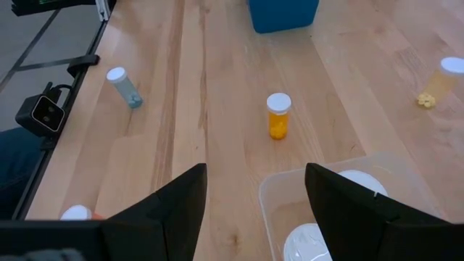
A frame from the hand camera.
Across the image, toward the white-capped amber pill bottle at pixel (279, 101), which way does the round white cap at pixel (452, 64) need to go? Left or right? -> left
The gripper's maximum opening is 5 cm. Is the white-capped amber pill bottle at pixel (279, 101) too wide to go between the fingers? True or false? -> False.
